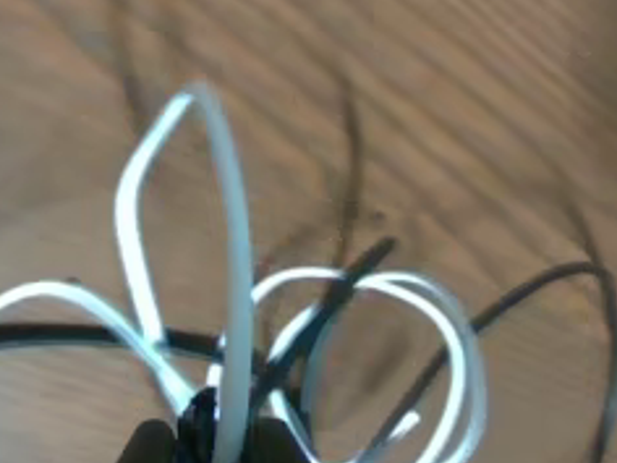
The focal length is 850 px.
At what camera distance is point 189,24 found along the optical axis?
0.842 feet

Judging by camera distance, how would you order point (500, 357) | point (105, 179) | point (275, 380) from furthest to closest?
point (500, 357), point (275, 380), point (105, 179)

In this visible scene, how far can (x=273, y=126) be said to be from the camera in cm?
28.4

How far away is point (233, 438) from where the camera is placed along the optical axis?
91mm

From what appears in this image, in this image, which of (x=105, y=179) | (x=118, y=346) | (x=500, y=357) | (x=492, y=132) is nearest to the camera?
(x=105, y=179)

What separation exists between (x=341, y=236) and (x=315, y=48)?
70 mm

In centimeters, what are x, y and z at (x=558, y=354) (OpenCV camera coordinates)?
(11.0, 5.4, 40.0)

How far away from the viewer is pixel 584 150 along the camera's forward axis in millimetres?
369

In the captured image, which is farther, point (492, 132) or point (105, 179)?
point (492, 132)

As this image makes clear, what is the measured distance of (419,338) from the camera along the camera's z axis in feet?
1.15

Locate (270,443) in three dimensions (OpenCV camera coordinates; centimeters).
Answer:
(-0.4, 2.1, 8.8)

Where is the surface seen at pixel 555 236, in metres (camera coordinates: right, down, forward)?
(0.103, 0.001, 0.375)

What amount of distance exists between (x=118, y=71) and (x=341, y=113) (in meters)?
0.08

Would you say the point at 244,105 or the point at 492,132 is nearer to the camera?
the point at 244,105

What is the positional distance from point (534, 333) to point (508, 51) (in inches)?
5.07

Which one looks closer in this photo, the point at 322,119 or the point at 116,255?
the point at 116,255

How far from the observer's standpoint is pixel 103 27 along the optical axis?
0.24m

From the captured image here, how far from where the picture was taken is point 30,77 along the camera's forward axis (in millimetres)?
235

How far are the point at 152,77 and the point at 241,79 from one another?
3.1 centimetres

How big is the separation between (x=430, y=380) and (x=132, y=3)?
0.20 metres

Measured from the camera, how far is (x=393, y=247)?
0.33 metres

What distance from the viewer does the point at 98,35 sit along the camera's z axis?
0.793 ft

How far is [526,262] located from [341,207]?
0.10 meters
